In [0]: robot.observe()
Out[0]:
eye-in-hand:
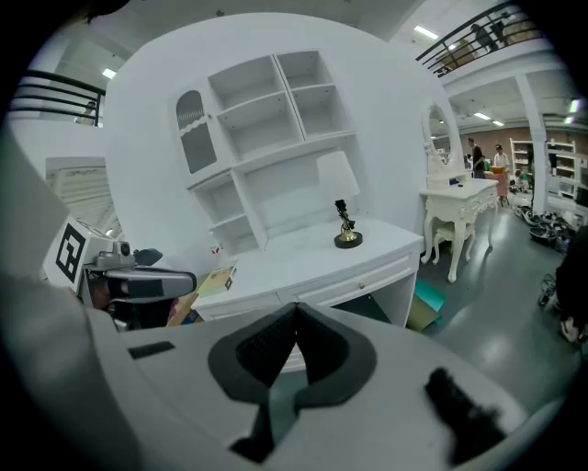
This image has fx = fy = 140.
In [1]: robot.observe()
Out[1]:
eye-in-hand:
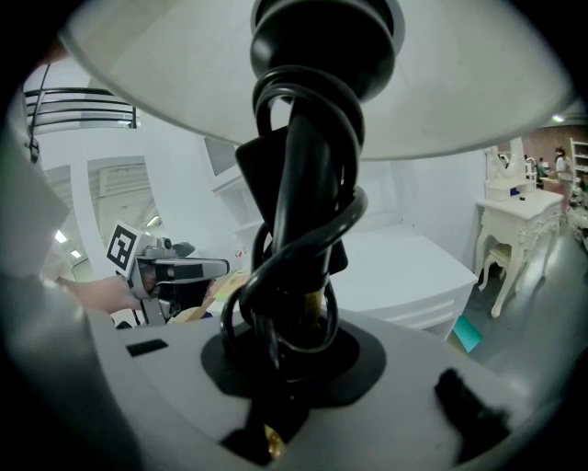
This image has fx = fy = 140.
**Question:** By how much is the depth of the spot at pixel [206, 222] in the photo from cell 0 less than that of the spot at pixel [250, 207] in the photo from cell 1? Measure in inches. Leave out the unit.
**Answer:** 7.8

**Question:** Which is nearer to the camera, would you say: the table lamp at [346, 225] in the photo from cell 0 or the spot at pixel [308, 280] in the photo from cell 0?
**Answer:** spot at pixel [308, 280] in the photo from cell 0

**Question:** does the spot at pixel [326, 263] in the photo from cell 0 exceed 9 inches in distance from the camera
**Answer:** Yep.

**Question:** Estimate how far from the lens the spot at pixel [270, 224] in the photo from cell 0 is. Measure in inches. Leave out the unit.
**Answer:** 40.0

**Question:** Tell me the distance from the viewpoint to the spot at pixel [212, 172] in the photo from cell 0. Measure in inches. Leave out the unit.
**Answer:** 25.4

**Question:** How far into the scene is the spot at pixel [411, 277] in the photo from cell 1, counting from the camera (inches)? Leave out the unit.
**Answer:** 14.1

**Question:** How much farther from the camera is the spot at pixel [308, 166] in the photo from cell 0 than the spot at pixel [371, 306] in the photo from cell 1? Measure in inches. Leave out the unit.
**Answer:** 22.9

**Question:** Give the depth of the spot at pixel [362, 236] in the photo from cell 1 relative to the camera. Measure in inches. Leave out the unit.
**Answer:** 30.1

